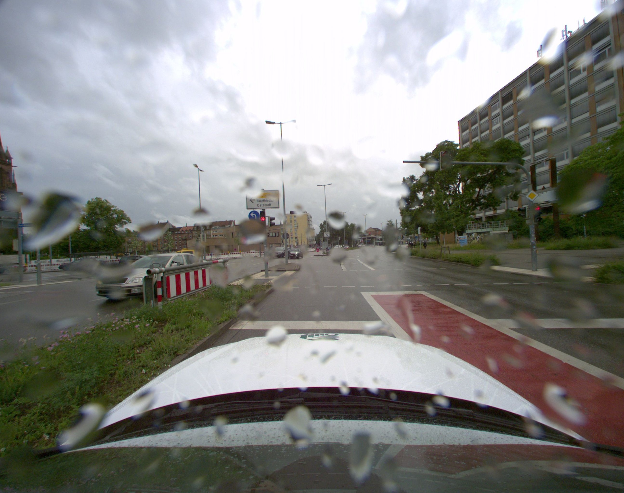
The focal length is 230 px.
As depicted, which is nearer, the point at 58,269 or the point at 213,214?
the point at 213,214

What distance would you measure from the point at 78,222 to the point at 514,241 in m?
106

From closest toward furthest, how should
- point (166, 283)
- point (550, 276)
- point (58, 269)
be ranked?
point (166, 283) → point (550, 276) → point (58, 269)

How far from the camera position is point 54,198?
69.0 m

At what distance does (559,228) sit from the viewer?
1127 inches

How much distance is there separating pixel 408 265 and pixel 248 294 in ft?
45.2

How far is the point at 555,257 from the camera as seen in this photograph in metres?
15.4

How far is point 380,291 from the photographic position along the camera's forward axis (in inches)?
299

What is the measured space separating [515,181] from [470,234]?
17.2 metres

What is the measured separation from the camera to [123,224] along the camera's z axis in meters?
78.7

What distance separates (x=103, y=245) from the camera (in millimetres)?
77829

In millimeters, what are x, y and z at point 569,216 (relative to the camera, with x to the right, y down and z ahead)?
(14388, -1628, 13283)

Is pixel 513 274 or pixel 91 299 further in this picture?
pixel 513 274

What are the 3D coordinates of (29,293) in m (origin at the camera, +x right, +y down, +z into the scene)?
(-11.55, 1.94, 9.42)

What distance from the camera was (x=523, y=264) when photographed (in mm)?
13554

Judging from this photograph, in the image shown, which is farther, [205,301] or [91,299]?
[91,299]

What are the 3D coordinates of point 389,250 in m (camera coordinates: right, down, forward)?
(14.92, 1.19, 47.35)

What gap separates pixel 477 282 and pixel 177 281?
10032 millimetres

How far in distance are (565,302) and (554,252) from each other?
59.2 ft

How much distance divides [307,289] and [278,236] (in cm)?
5782

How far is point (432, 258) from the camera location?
2213 cm

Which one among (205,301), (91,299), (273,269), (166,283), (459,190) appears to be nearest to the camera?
(166,283)

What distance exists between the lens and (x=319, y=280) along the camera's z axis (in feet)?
36.2
